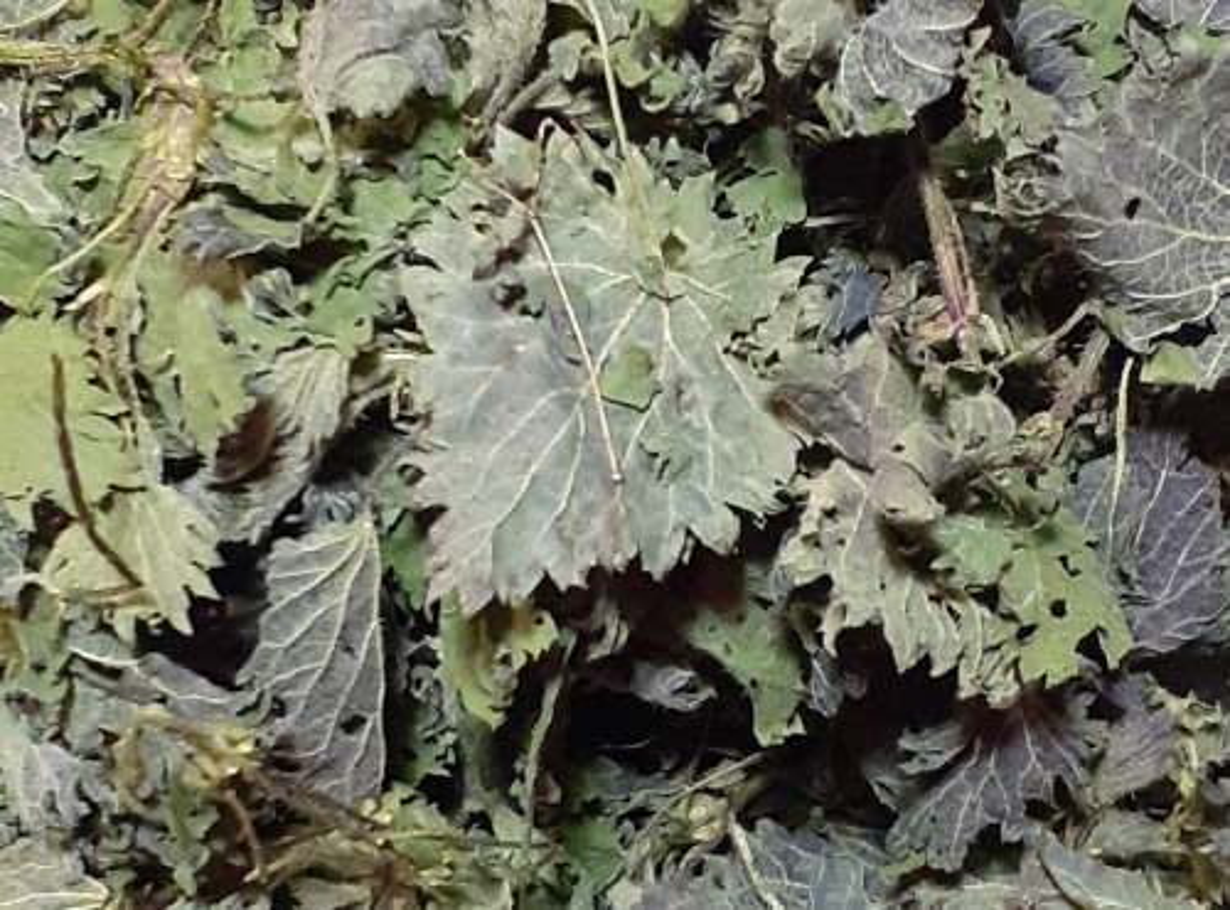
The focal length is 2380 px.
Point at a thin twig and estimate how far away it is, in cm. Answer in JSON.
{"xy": [579, 338], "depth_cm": 17.5}
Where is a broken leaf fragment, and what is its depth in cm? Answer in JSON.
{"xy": [547, 397], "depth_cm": 17.2}
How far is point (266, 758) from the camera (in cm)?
18.1
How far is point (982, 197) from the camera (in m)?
0.188
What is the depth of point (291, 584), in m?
0.177
